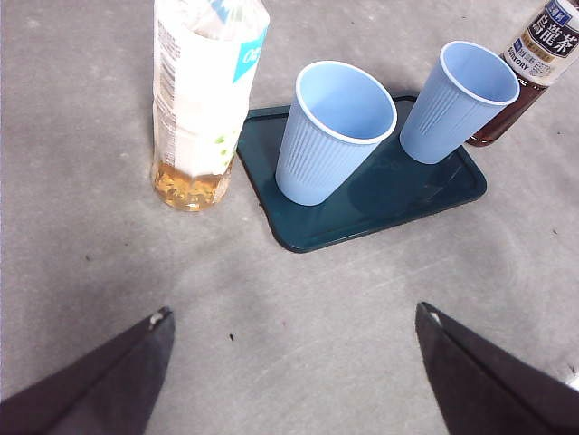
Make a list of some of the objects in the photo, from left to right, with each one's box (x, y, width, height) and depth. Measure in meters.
- clear plastic bottle: [152, 0, 118, 211]; 0.216 m
- dark green tray: [238, 96, 249, 157]; 0.431 m
- light blue plastic cup: [275, 61, 122, 145]; 0.364 m
- light blue plastic cup: [400, 41, 119, 123]; 0.435 m
- brown tea bottle: [467, 0, 112, 147]; 0.394 m

